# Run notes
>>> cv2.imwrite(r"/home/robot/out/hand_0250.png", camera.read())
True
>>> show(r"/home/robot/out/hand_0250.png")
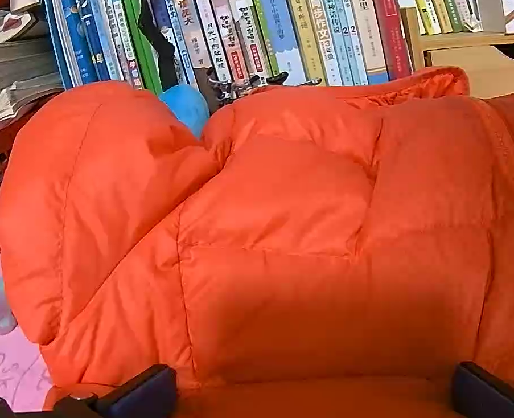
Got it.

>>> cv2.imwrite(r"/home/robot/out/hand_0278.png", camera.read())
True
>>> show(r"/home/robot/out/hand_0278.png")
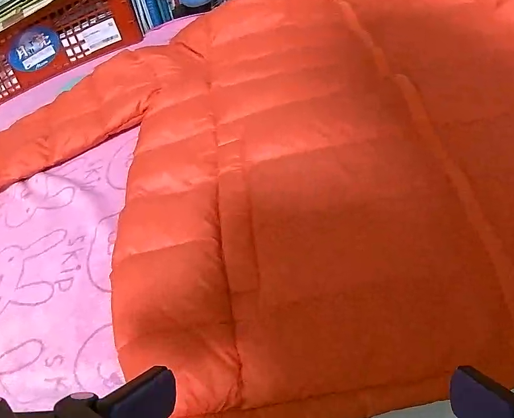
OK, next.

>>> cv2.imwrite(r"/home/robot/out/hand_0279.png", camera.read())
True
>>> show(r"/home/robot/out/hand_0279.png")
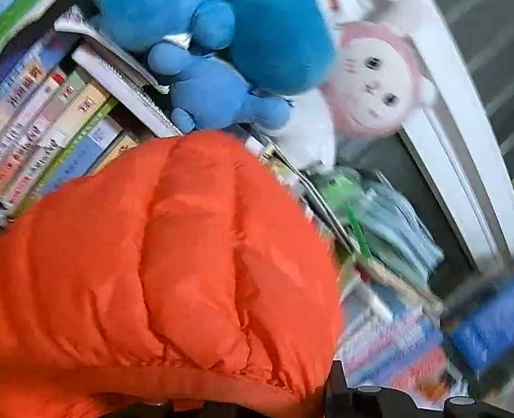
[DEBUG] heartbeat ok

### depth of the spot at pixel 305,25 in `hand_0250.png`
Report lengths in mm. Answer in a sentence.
That's 432 mm.

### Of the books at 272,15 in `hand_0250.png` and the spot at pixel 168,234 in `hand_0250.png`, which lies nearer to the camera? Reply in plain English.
The spot at pixel 168,234 in `hand_0250.png`, by the look of it.

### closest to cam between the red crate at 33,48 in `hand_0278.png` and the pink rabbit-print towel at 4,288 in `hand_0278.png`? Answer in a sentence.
The pink rabbit-print towel is closer to the camera.

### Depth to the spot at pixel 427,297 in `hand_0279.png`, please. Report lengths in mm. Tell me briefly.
Around 633 mm.

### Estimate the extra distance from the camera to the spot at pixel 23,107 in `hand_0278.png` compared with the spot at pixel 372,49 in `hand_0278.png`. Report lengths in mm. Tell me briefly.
Roughly 216 mm.

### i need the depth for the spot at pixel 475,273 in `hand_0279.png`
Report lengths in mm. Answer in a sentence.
Its depth is about 862 mm.

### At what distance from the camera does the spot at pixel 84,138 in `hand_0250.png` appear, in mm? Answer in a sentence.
Its depth is about 156 mm.

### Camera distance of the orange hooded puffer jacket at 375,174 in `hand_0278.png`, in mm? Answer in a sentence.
The orange hooded puffer jacket at 375,174 in `hand_0278.png` sits about 262 mm away.

